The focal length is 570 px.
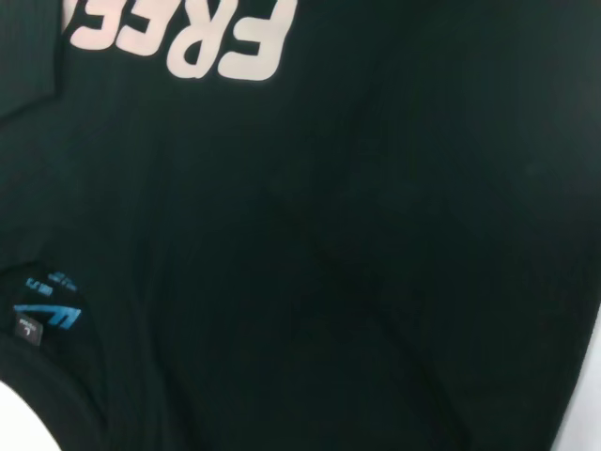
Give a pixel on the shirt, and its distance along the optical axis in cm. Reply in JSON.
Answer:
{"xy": [376, 236], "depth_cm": 23.2}

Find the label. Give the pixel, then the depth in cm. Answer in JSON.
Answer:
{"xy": [66, 316], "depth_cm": 29.1}

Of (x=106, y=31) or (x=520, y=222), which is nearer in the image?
(x=520, y=222)

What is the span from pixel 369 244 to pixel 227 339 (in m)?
0.075

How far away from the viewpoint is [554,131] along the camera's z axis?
213 millimetres

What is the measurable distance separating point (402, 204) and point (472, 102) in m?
0.049

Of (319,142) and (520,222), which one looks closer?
(520,222)

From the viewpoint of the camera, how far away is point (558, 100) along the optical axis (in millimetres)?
216

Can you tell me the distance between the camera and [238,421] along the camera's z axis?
236 mm

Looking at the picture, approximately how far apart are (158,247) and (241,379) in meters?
0.080

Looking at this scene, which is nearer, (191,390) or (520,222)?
(520,222)

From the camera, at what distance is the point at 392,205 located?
0.233 metres

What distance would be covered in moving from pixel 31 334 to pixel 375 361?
18.5 centimetres

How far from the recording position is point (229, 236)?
26.2 centimetres

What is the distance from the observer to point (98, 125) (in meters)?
0.319

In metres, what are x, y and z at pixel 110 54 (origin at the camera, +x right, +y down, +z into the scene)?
(-0.113, -0.100, 0.330)

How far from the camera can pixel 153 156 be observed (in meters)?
0.295

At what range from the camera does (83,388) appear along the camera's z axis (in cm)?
27.4

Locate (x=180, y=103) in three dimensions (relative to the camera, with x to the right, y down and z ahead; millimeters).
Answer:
(-65, -64, 297)
